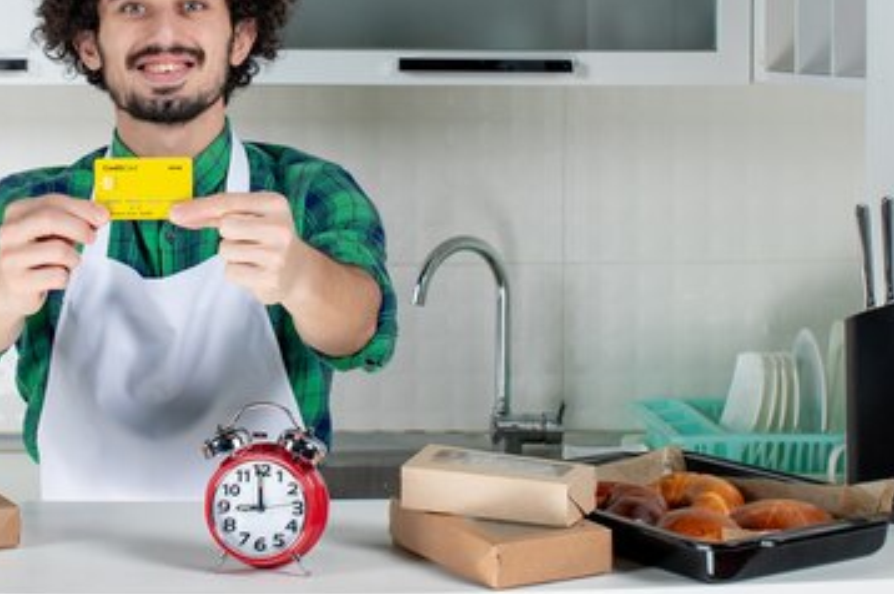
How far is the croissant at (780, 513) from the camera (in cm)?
165.0
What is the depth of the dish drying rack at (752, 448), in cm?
280.3
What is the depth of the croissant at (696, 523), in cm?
161.4
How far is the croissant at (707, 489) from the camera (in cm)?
171.5
